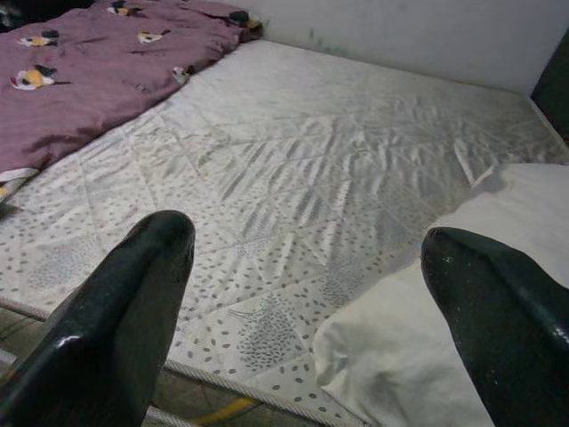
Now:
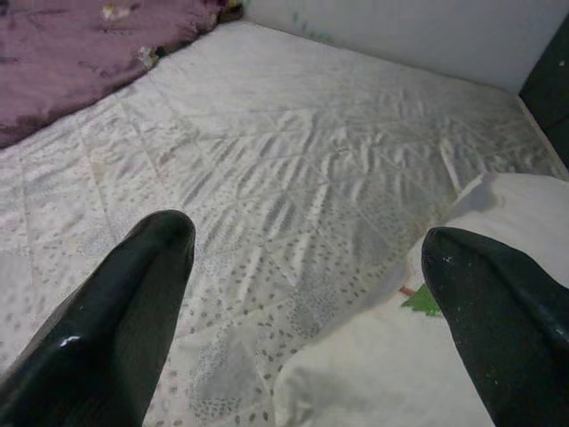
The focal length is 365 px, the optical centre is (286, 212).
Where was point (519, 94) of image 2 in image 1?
[531, 96]
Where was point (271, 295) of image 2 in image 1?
[305, 272]
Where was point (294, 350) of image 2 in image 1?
[327, 316]
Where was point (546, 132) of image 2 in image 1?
[557, 129]
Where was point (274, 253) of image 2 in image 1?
[305, 238]
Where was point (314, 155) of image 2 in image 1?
[336, 155]
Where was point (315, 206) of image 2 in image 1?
[339, 199]
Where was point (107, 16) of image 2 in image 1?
[142, 41]
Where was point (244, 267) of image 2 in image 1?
[279, 249]
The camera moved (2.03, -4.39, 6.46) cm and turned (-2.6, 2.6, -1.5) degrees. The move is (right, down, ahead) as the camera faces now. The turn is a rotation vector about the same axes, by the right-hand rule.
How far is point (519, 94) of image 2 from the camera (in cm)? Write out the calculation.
In image 1: (531, 96)
Lens distortion: small
Without the rotation = (531, 96) rotated by (2.6, -2.6, 1.5) degrees = (514, 87)
Shift in y = 87 - 94 = -7 px, too small to triangulate
Depth: about 121.7 cm
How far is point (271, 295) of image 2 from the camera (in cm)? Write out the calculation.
In image 1: (305, 272)
Lens distortion: small
Without the rotation = (305, 272) rotated by (2.6, -2.6, 1.5) degrees = (287, 255)
Shift in y = 255 - 295 = -40 px
Pixels from centre = 255 - 212 = 43 px
Depth = (focal length * move down - pixels from centre * move ahead) / shift = (365 * (-4.39) - 43 * 6.46) / (-40) = (-1602.35 - 277.78) / (-40) = -1880.13 / (-40) = 47.0 cm
